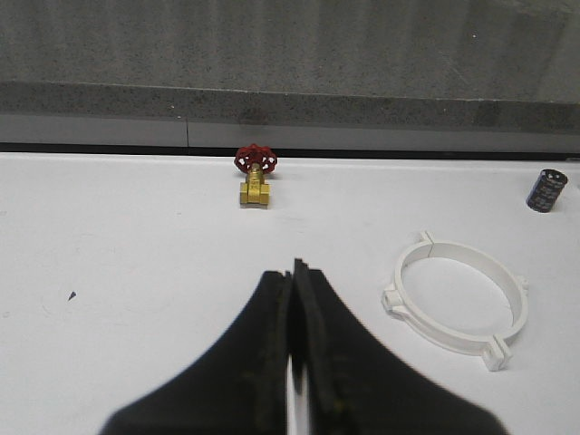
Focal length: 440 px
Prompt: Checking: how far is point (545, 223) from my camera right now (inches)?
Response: 20.8 in

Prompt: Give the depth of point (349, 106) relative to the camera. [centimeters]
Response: 55.5 cm

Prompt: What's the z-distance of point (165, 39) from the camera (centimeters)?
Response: 63.9 cm

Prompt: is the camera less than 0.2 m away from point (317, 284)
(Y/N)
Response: Y

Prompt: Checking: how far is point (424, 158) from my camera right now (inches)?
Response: 24.7 in

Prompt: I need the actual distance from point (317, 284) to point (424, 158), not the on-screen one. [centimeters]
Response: 55.0 cm

